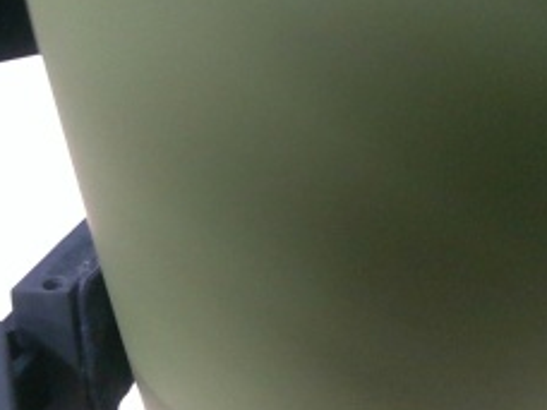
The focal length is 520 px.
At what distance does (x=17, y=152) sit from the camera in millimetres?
357

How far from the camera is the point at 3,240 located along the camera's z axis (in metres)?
0.278

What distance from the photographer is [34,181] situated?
12.88 inches

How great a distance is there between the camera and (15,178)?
12.93 inches

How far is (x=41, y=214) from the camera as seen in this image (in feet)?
0.980

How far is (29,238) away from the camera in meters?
0.281

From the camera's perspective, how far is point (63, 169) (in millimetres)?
342

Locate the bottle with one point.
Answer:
(418, 169)
